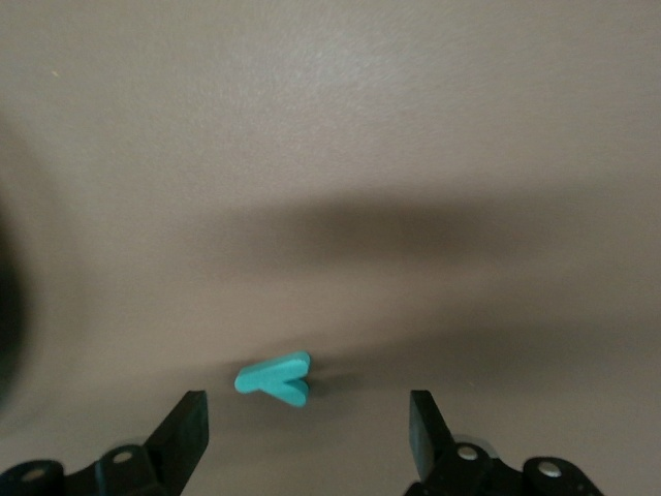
### How far away from the viewer does the surface at (120, 56) sit, in metres? Number only.
0.155

### Find the distance between the surface at (95, 452) and the camera. In metres, please. Number only.
0.201

### Please estimate how far the surface at (83, 453) lies from the surface at (121, 351). In metres, please. Number only.
0.064

### Camera distance of the surface at (338, 404), in metres? Number only.
0.185

### How far away from the viewer does the surface at (83, 453) sit, in metres? Number only.
0.202

### Which is closest to the camera between the surface at (34, 251) and the surface at (608, 29)?
surface at (608, 29)

